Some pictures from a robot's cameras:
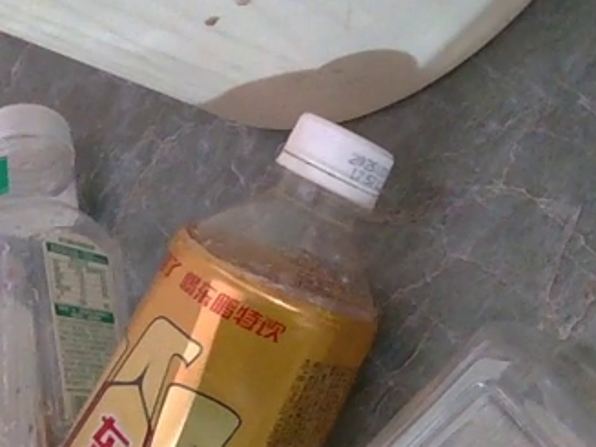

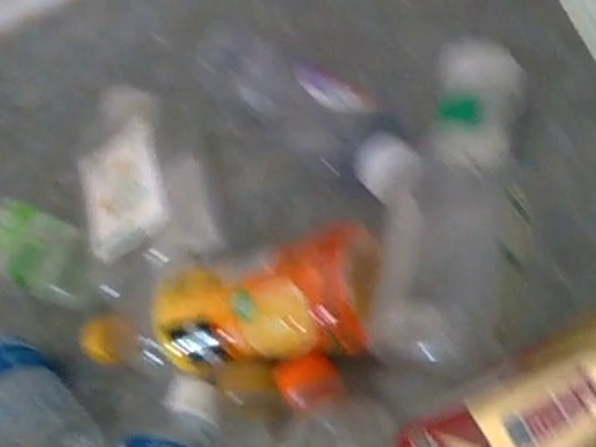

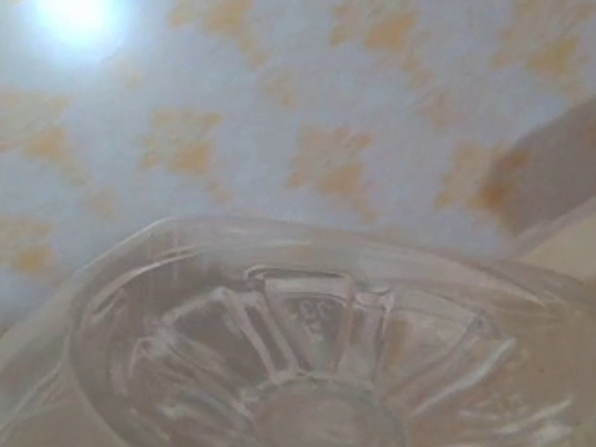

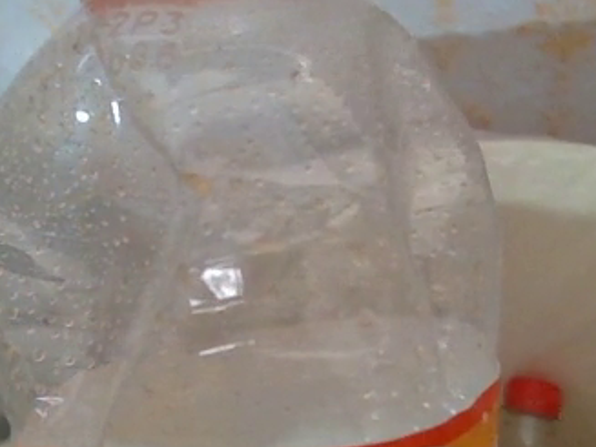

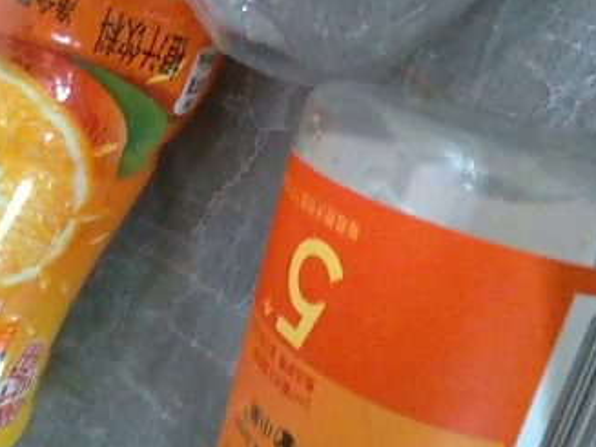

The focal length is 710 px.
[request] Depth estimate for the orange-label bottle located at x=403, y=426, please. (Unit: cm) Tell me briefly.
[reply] Looks like 8.7 centimetres.
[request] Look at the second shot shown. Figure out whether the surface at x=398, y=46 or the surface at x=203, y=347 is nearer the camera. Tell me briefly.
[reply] The surface at x=203, y=347 is nearer the lens.
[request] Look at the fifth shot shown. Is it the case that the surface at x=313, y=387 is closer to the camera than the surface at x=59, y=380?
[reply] yes
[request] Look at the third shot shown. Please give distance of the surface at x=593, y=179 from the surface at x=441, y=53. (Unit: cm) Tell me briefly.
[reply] 12.5 centimetres
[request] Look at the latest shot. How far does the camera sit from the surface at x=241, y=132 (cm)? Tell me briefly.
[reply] Maybe 16.6 centimetres.
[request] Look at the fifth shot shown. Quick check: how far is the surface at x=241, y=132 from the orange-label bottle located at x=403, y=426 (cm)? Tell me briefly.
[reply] Approximately 9.5 centimetres.
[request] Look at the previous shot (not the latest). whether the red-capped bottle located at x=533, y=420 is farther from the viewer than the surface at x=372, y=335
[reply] yes
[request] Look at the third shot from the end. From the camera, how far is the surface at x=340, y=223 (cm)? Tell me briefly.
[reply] 46.5 centimetres from the camera.
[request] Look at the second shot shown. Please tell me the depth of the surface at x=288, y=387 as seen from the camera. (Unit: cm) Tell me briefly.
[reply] I'd say 35.7 centimetres.
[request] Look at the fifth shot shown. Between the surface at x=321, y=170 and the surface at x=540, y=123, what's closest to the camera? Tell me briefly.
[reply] It's the surface at x=321, y=170.
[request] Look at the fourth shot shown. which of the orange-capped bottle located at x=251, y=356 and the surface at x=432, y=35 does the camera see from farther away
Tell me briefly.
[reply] the surface at x=432, y=35
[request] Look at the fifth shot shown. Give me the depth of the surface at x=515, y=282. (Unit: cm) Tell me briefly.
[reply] It's roughly 8.1 centimetres from the lens.
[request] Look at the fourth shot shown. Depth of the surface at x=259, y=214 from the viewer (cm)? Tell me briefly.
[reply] Roughly 6.5 centimetres from the viewpoint.
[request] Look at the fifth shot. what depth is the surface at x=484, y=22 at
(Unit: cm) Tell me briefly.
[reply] It's about 14.0 centimetres away.
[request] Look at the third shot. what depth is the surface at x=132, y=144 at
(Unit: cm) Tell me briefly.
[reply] The camera is 44.8 centimetres from the surface at x=132, y=144.
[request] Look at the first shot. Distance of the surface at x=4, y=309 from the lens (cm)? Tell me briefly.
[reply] Somewhere near 25.3 centimetres.
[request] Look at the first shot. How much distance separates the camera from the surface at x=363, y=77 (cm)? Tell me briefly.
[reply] 21.7 centimetres or so.
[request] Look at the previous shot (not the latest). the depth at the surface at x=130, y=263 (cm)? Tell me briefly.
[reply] About 6.6 centimetres from the camera.
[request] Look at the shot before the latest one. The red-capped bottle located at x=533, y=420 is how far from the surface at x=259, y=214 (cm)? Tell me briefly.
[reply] Just about 37.0 centimetres.
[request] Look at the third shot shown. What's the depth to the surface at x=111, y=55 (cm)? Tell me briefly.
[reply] 42.1 centimetres from the camera.
